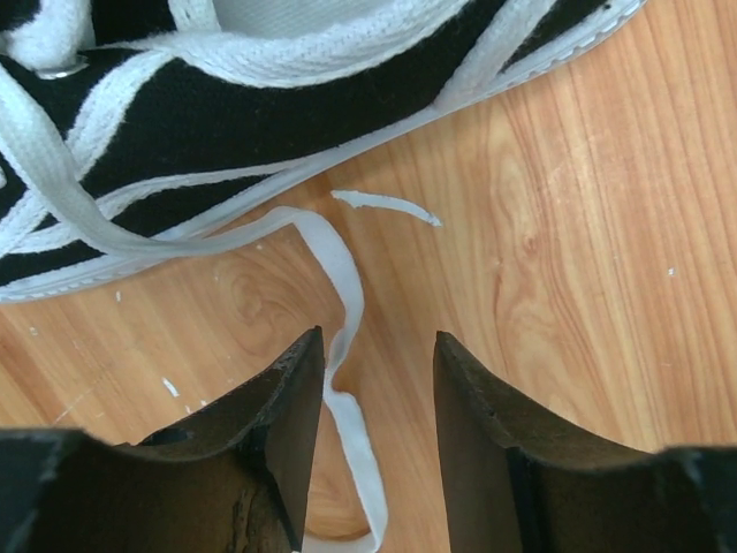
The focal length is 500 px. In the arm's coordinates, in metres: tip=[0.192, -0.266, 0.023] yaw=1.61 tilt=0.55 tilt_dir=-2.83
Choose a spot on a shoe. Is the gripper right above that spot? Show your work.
Shoe: pixel (100, 123)
Going straight down, the gripper lands at: (386, 318)
Error right in the picture: about -0.038 m
Error up in the picture: about 0.064 m
Picture right, in the arm's axes = (cos(yaw), sin(yaw)) = (cos(1.61), sin(1.61)) = (-0.039, 0.999)
Picture up, in the arm's axes = (-sin(yaw), cos(yaw)) = (-0.999, -0.039)
Move = error right * picture right + error up * picture up = -0.038 * (-0.039, 0.999) + 0.064 * (-0.999, -0.039) = (-0.062, -0.040) m
Target = tip + move = (0.192, -0.266) + (-0.062, -0.040) = (0.130, -0.306) m
Length of the move = sqrt((-0.062)^2 + (-0.040)^2) = 0.074 m
Lined up (within 0.02 m)? 0.074 >= 0.02, so no
